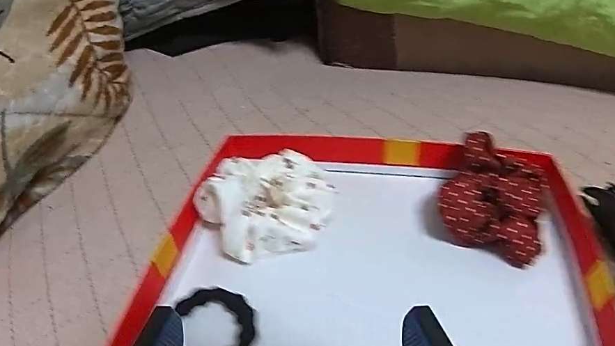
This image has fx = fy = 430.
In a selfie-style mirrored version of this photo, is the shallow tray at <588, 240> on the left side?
yes
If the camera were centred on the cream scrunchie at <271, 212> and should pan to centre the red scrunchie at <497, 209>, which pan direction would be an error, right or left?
left
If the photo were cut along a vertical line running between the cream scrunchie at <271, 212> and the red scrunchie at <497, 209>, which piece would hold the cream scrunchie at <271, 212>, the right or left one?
left
